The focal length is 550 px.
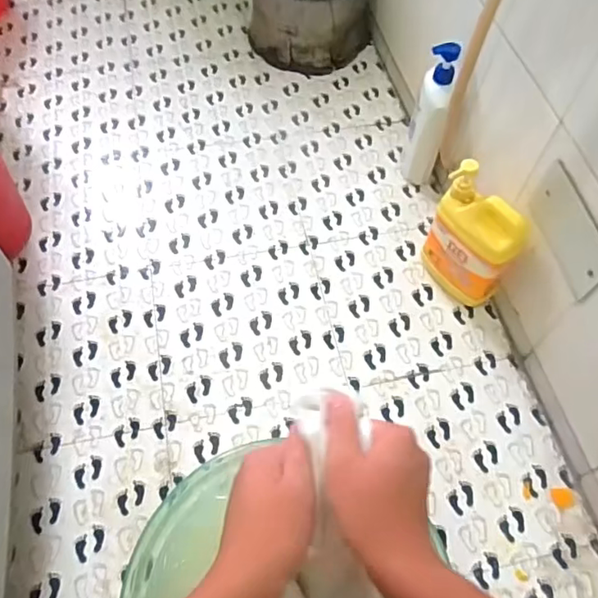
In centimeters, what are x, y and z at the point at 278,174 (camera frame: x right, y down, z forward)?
(-4.2, -25.8, 114.3)

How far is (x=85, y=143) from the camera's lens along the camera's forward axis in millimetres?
1167

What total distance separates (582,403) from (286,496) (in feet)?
1.999

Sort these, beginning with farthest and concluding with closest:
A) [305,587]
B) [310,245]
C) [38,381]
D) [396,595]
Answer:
[310,245]
[38,381]
[305,587]
[396,595]

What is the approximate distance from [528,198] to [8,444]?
2.636 feet

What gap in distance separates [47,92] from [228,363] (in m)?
0.794

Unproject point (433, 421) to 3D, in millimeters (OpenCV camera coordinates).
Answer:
(216, 196, 883)

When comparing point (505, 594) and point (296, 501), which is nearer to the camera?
point (296, 501)

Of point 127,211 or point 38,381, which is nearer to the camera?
point 38,381

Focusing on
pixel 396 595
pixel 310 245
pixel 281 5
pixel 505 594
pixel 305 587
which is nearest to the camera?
pixel 396 595

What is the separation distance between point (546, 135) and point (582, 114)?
84 millimetres

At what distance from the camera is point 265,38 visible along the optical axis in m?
1.270

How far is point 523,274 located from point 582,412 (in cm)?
23.0

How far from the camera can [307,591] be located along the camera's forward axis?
0.453 meters

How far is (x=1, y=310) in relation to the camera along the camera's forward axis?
0.718m

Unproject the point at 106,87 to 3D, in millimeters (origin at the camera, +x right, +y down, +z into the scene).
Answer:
(-442, -485, 1255)

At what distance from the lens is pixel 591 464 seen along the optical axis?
2.646 ft

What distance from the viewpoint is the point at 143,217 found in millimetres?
1069

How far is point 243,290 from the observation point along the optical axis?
0.997 m

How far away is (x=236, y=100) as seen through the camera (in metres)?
1.250

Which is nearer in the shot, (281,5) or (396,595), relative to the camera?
(396,595)

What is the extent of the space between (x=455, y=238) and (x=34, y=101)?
0.972 metres

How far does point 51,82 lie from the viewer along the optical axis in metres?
1.255
